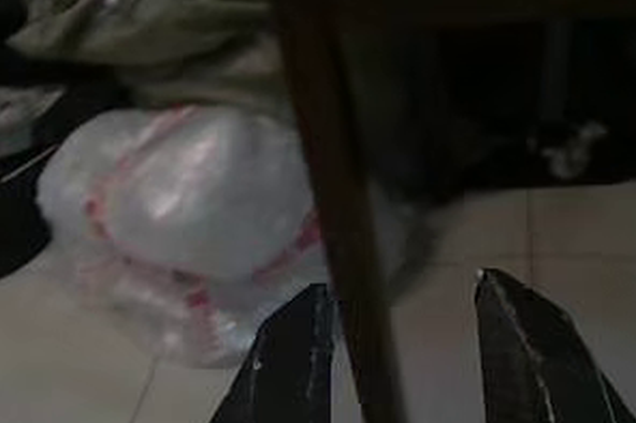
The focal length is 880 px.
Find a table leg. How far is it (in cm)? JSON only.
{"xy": [314, 63], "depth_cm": 66.1}
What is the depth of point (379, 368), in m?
0.842
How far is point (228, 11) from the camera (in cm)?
120.9
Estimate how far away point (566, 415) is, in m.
0.080
